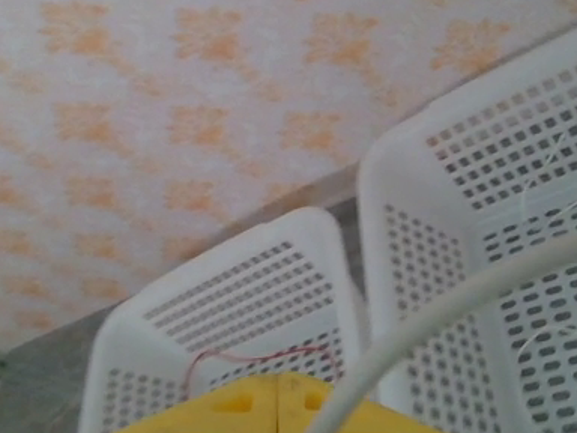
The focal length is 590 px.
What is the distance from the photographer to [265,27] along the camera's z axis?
0.41 metres

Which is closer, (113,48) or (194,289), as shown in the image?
(113,48)

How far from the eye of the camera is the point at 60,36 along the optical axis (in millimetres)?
409

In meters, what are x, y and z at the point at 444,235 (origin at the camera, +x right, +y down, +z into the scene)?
(0.111, 0.013, 0.425)

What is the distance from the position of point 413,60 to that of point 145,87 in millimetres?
206

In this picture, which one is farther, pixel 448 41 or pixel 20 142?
pixel 20 142

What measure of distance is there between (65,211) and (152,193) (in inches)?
3.79

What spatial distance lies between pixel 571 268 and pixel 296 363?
23.0cm

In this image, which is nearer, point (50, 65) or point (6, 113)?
point (50, 65)

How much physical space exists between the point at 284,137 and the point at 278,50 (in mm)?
92

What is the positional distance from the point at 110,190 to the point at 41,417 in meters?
0.34

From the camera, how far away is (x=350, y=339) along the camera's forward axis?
0.36m

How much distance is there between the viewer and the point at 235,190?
0.55 m

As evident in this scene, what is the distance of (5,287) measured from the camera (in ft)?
2.31

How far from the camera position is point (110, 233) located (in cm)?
61.1

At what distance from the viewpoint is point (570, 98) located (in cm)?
37.6

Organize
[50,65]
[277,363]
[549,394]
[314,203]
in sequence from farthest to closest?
[314,203], [277,363], [50,65], [549,394]

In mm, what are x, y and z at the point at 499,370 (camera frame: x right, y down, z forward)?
(137, 100, 389)

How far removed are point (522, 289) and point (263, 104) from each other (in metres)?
0.23

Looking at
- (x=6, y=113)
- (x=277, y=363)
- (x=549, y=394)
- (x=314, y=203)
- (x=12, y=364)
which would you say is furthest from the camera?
(x=12, y=364)

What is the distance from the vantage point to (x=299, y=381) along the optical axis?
0.09 metres

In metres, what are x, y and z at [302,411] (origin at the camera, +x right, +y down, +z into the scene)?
(0.002, 0.025, 0.078)

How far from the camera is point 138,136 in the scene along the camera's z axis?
1.613 feet
